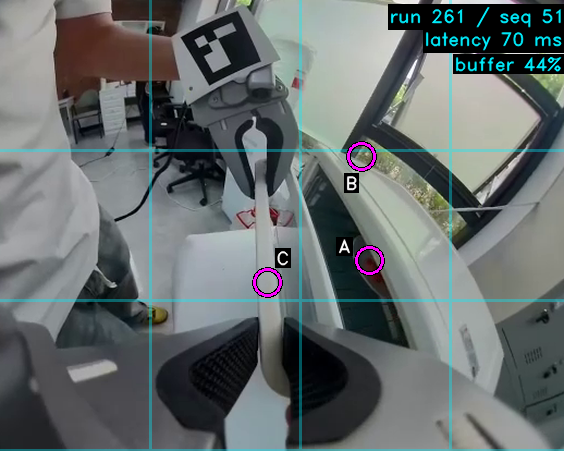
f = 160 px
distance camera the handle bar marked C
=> 120 mm
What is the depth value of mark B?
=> 1064 mm
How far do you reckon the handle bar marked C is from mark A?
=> 247 mm
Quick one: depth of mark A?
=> 291 mm
